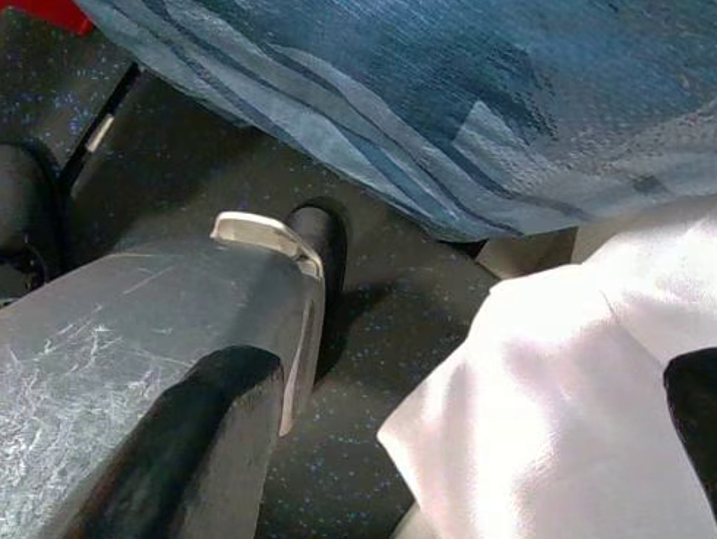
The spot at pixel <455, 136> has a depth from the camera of 19.5 centimeters.
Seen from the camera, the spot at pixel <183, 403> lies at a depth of 7.4 centimeters.
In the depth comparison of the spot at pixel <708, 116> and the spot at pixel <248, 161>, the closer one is the spot at pixel <708, 116>.
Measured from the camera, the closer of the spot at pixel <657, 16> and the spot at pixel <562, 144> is the spot at pixel <657, 16>.
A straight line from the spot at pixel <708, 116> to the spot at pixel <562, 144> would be 4.0 centimeters long.
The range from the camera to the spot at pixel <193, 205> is 61.1 centimeters.
